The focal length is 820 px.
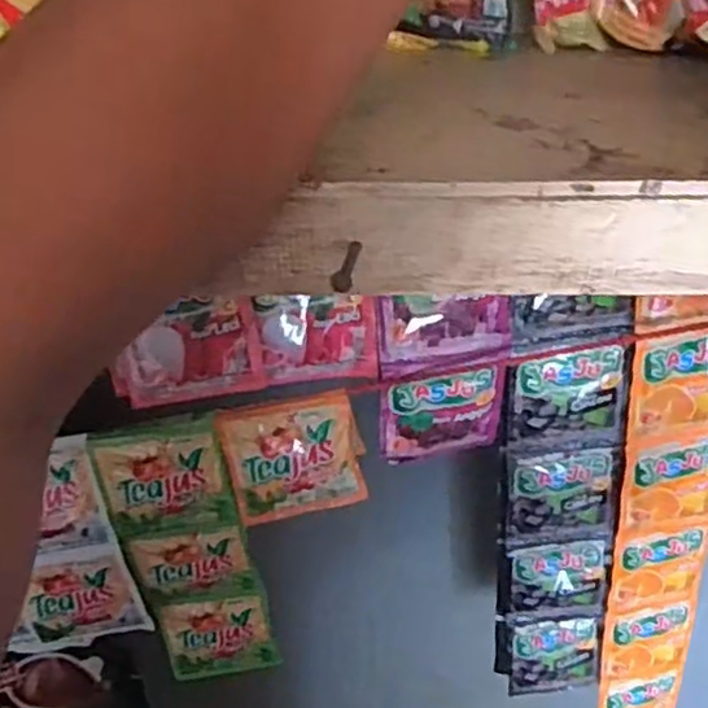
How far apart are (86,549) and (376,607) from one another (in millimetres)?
335

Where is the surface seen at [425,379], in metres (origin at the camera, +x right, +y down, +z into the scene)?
(0.040, 0.014, 0.454)

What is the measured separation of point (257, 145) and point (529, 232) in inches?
3.72

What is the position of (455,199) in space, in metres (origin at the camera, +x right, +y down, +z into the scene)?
(0.033, -0.049, 0.265)

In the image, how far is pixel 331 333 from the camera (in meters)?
0.448

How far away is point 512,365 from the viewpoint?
1.546ft

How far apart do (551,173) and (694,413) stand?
0.963ft

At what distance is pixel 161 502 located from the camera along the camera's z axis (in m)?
0.469

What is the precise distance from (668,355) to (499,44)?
201 millimetres

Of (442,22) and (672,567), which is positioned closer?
(442,22)

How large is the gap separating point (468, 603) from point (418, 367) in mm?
374

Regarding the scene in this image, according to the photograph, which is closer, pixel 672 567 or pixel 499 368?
pixel 499 368

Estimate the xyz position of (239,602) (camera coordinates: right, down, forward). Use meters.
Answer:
(-0.075, 0.163, 0.526)

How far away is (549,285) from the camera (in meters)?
0.278

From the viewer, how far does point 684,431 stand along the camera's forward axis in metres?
0.508

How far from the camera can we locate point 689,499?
1.738 ft

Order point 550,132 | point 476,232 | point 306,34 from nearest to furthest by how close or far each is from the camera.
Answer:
point 306,34 → point 476,232 → point 550,132

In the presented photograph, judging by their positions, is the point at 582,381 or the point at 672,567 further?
the point at 672,567

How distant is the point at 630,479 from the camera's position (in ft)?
1.704

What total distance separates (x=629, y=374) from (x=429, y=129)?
0.769 feet

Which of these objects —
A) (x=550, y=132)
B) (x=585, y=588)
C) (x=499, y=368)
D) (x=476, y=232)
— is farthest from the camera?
(x=585, y=588)

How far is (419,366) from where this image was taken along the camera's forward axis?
449 mm

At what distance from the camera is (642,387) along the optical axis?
1.606ft
